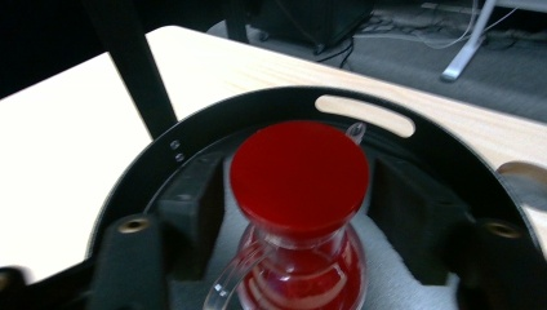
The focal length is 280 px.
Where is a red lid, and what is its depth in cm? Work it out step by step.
Position in the image: (298, 172)
Endpoints: (230, 179), (368, 179)
Apparent size = 368 − 230 = 138 px
Physical size ≈ 3.8 cm
Depth = focal length × physical size ÷ apparent size = 280 × 3.8 ÷ 138 = 7.7 cm
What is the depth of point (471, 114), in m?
0.278
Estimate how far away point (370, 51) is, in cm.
168.4
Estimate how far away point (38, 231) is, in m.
0.218
